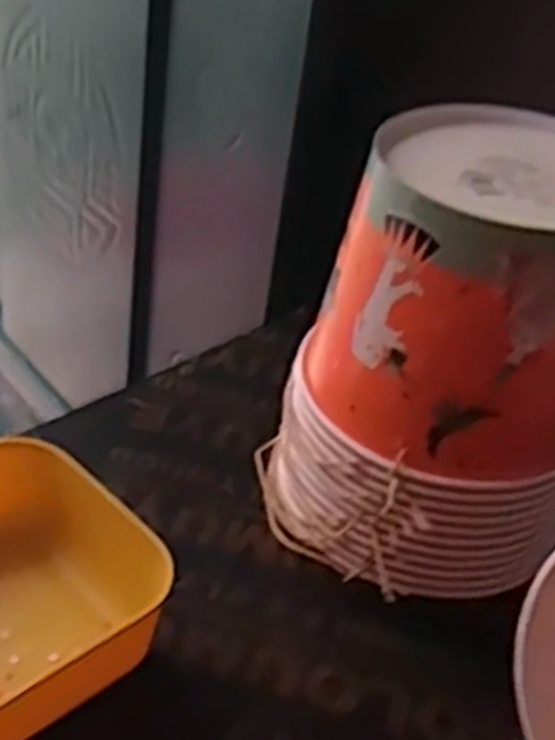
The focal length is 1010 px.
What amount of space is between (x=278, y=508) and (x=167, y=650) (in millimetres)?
129

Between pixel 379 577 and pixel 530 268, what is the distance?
187 mm

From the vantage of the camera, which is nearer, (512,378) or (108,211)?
(512,378)

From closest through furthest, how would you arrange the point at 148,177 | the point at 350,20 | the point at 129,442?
1. the point at 129,442
2. the point at 350,20
3. the point at 148,177

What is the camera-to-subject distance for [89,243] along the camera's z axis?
1018 millimetres

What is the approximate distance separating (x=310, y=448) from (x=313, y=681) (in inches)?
4.78

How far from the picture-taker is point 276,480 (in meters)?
0.609

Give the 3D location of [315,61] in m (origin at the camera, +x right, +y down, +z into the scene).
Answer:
(0.024, -0.204, 0.685)

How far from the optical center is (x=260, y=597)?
0.534m

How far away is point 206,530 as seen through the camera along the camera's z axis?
57.0 centimetres

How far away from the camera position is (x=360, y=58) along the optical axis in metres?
0.716

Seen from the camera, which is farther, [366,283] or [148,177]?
[148,177]

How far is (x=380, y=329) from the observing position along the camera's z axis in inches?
19.30

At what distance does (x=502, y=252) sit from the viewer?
0.448 m

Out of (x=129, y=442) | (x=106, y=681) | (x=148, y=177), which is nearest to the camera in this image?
(x=106, y=681)

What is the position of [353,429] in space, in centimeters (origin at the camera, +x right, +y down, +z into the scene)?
(3.8, 3.1, 52.0)

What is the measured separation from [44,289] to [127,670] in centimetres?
88.6

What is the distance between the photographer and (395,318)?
0.483 m

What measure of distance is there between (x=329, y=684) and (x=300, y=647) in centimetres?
2.3

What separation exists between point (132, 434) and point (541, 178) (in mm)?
279

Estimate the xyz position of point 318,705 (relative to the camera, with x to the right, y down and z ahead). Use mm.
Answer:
(19, 162, 487)

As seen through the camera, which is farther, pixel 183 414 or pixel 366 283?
pixel 183 414

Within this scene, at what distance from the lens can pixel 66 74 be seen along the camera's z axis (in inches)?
39.45
